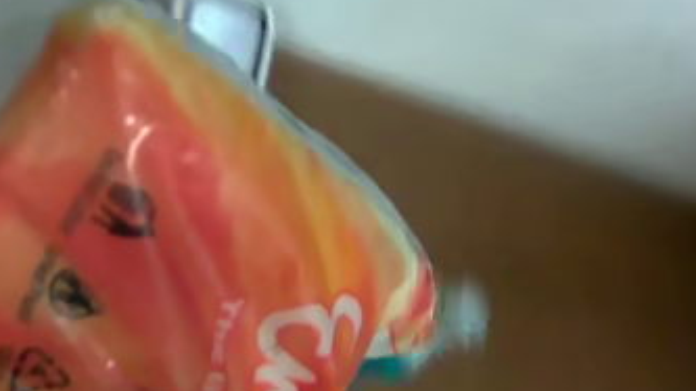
range to point [283, 67]: 654 millimetres.
range to point [473, 241]: 728 millimetres.
range to point [97, 281]: 69 millimetres.
